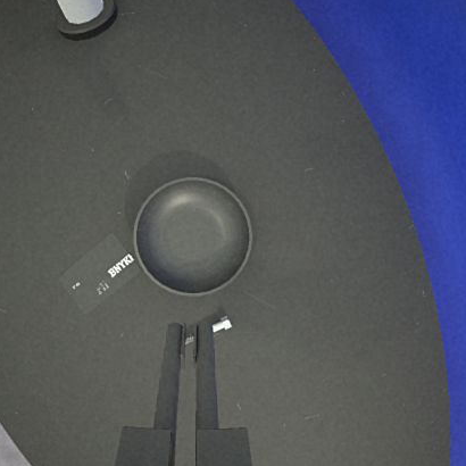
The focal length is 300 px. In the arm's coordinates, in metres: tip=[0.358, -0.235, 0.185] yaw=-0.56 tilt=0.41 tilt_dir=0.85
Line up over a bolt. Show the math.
Bolt: at (217, 326)
Spot straight below the gripper: (187, 293)
Gap right in the picture ≈ 0.032 m
Gap up in the picture ≈ -0.038 m
Picture right, in the arm's axes = (cos(yaw), sin(yaw)) = (cos(-0.56), sin(-0.56)) = (0.847, -0.531)
Picture up, in the arm's axes = (-sin(yaw), cos(yaw)) = (0.531, 0.847)
Move = gap right * picture right + gap up * picture up = 0.032 * (0.847, -0.531) + (-0.038) * (0.531, 0.847) = (0.007, -0.049) m
Target = tip + move = (0.358, -0.235) + (0.007, -0.049) = (0.365, -0.284) m
Length of the move = sqrt(0.007^2 + (-0.049)^2) = 0.049 m
Already lined up (within 0.02 m)? 0.049 >= 0.02, so no
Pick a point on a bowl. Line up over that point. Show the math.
Bowl: at (192, 236)
Spot straight below the gripper: (187, 293)
Gap right in the picture ≈ 0.006 m
Gap up in the picture ≈ 0.062 m
Picture right, in the arm's axes = (cos(yaw), sin(yaw)) = (cos(-0.56), sin(-0.56)) = (0.847, -0.531)
Picture up, in the arm's axes = (-sin(yaw), cos(yaw)) = (0.531, 0.847)
Move = gap right * picture right + gap up * picture up = 0.006 * (0.847, -0.531) + 0.062 * (0.531, 0.847) = (0.038, 0.049) m
Target = tip + move = (0.358, -0.235) + (0.038, 0.049) = (0.396, -0.186) m
Length of the move = sqrt(0.038^2 + 0.049^2) = 0.062 m
Already lined up (within 0.02 m)? 0.062 >= 0.02, so no
